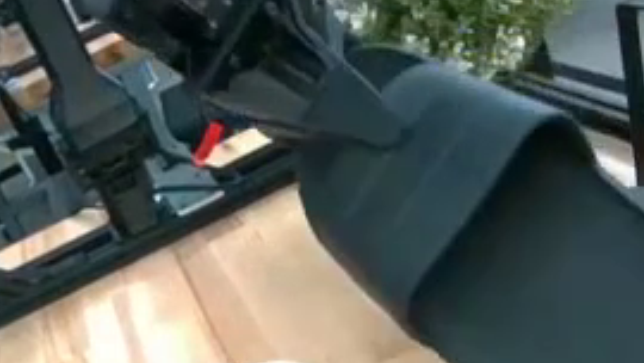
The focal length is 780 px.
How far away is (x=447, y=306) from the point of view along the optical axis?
0.303 meters

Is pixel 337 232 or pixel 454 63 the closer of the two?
pixel 337 232

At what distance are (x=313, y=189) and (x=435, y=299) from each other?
0.227 feet

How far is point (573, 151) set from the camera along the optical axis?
294mm

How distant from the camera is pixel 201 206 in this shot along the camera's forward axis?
77.0cm

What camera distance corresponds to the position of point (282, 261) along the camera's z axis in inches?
26.24

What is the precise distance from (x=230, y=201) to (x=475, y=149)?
50.6 centimetres

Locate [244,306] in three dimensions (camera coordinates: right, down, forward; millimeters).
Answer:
(-63, 101, 621)

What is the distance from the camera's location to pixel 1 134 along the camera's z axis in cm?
166.1

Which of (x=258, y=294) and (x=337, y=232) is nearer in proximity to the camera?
(x=337, y=232)

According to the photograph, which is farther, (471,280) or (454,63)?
(454,63)

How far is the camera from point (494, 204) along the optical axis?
0.297 metres

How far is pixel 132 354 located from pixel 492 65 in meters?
0.348

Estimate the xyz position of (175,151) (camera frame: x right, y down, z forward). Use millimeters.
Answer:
(-164, -33, 863)

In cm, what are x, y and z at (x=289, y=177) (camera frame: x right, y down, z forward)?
(-3.5, -0.3, 79.9)

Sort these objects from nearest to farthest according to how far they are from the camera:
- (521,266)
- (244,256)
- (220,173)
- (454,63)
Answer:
1. (521,266)
2. (454,63)
3. (244,256)
4. (220,173)

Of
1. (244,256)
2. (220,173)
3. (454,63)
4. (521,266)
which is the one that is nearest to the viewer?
(521,266)

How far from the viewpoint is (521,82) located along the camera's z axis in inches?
30.95

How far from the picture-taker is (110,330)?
65.0 centimetres

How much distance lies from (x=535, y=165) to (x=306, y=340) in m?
0.299

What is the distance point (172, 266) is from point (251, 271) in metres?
0.096

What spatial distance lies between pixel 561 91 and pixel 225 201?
12.74 inches

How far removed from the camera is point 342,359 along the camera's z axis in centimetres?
52.8
